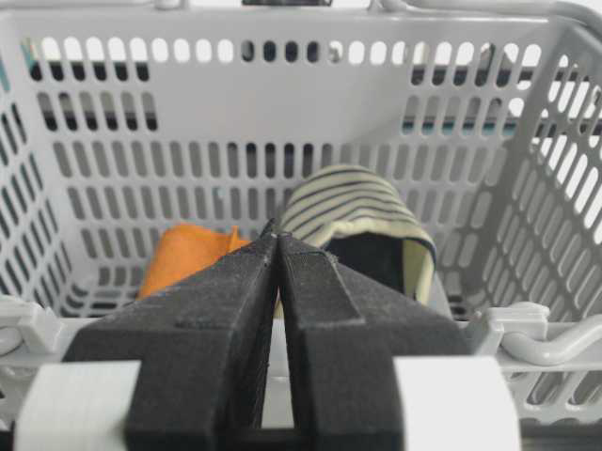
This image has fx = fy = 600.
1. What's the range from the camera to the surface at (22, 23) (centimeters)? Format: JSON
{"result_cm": 37.5}
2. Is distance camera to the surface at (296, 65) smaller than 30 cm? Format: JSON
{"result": false}
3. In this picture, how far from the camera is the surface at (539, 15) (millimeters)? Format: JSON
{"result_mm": 392}
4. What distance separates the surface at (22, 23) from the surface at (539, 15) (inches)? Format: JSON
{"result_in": 13.2}
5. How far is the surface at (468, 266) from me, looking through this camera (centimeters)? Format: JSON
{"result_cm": 55.2}
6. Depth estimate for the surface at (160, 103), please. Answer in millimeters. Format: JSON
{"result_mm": 419}
